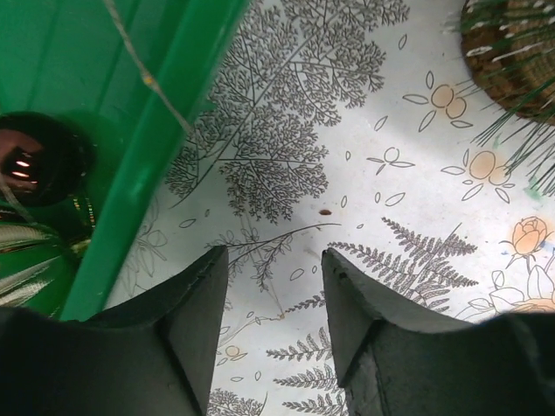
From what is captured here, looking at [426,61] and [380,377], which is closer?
[380,377]

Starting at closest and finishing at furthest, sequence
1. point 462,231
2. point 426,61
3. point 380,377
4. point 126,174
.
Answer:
point 380,377 < point 126,174 < point 426,61 < point 462,231

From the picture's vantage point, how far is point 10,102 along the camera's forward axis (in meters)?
0.15

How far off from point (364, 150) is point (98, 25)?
0.12 meters

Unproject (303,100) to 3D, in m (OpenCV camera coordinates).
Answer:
(0.011, -0.046, 0.147)

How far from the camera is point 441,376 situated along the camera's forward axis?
0.161 ft

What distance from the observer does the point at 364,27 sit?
0.14 m

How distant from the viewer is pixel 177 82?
0.284 ft

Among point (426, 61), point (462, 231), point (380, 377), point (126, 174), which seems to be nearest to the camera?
point (380, 377)

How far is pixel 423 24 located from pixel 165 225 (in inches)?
5.63

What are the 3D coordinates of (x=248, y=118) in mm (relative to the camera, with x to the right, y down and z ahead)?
(-13, -39, 150)

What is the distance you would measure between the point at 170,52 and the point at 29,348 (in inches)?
2.85

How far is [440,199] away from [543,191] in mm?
47

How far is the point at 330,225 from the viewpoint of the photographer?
0.16m

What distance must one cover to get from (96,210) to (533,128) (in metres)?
0.20

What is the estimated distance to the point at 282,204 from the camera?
0.16m

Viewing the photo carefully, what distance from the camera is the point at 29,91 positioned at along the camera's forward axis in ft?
0.48

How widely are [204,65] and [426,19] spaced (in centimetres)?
10.1

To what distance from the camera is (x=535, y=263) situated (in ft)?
0.54

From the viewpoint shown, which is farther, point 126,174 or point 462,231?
point 462,231

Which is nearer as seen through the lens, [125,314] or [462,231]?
[125,314]

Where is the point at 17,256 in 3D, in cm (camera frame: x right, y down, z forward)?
(-9.2, 1.7, 11.9)

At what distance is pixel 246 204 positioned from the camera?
0.16m
